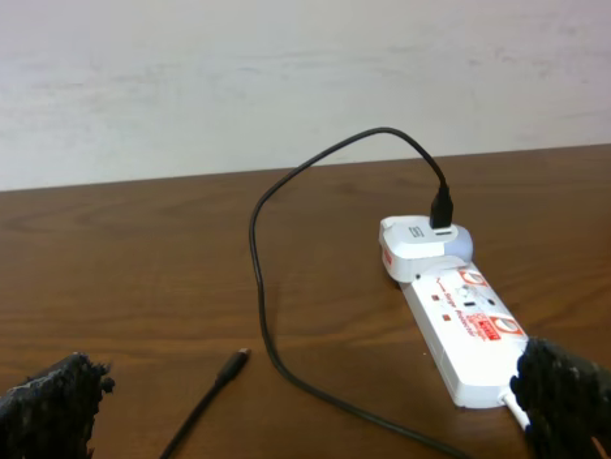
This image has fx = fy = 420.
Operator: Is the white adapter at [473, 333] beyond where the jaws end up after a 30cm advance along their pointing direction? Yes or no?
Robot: No.
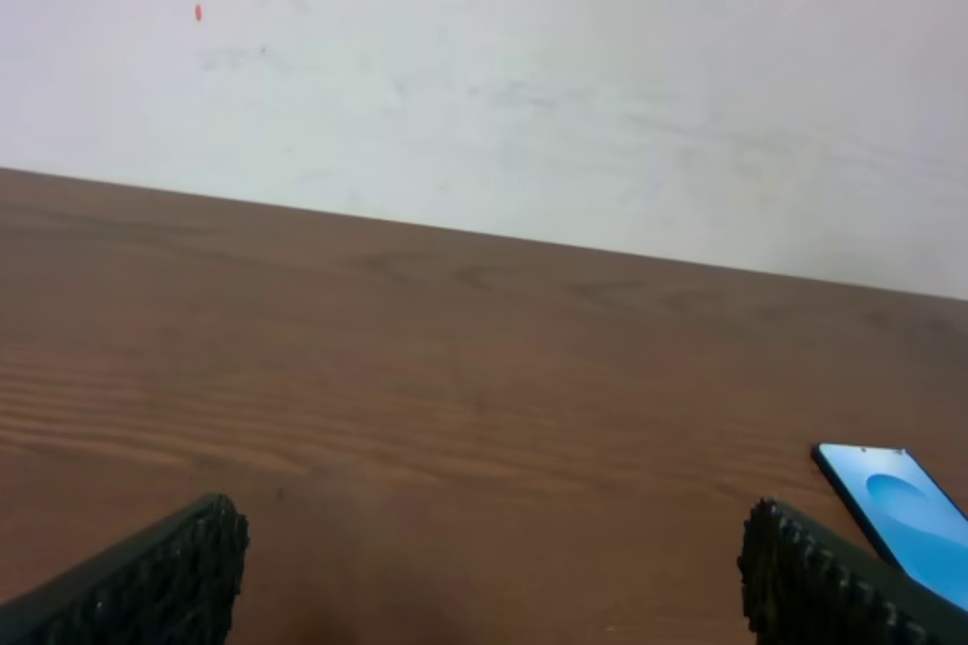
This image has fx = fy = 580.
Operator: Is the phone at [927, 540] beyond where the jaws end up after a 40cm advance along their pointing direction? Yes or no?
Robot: No.
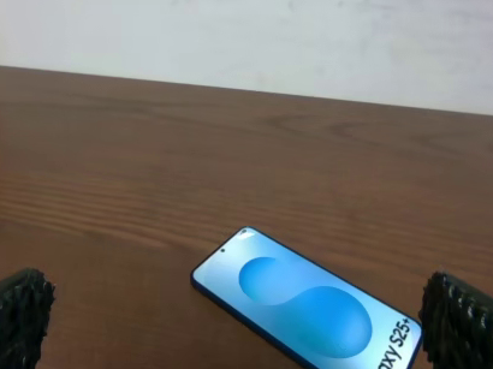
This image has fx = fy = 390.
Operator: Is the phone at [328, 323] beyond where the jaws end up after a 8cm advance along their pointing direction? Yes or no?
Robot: Yes.
